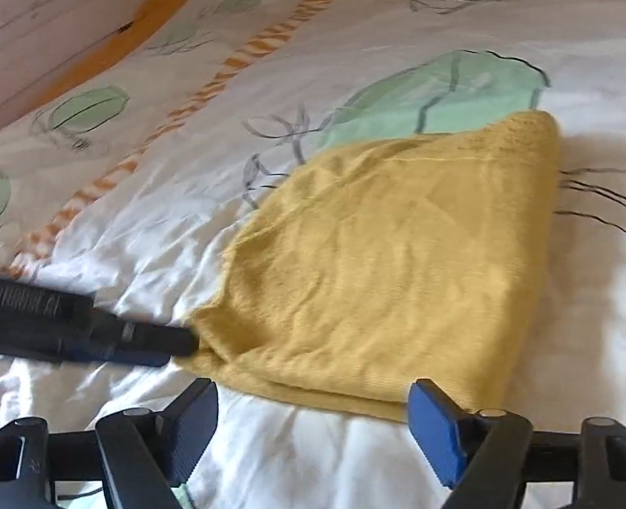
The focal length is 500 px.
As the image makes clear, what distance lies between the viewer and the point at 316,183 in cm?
35.5

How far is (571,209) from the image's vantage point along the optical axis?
0.262m

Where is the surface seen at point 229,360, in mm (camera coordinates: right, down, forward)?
(-44, 56, 257)

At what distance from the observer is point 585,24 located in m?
0.465

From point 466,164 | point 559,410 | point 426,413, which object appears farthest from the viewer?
point 466,164

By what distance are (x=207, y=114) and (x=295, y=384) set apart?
533mm

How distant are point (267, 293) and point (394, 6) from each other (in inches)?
27.50

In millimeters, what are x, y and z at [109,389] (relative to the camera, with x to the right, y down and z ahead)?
(-132, 87, 295)

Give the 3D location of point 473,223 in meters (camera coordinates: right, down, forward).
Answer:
(0.082, -0.016, 0.245)

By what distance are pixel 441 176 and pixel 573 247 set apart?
0.089m

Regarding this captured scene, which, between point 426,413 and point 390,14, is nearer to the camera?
point 426,413

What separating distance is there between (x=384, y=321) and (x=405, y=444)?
6.2 centimetres

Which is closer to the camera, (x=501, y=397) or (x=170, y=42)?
(x=501, y=397)

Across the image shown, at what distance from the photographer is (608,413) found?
0.539 feet

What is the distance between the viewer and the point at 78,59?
104.2 centimetres

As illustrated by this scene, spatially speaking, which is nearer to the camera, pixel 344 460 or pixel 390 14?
pixel 344 460

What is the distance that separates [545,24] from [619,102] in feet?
0.794

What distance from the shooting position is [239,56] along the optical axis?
84.5 centimetres

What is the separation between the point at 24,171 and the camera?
2.228 feet

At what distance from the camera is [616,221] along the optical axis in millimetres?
240

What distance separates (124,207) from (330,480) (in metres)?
0.419

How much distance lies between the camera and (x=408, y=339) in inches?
8.35

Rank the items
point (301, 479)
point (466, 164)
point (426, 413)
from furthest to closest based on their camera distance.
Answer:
point (466, 164), point (301, 479), point (426, 413)
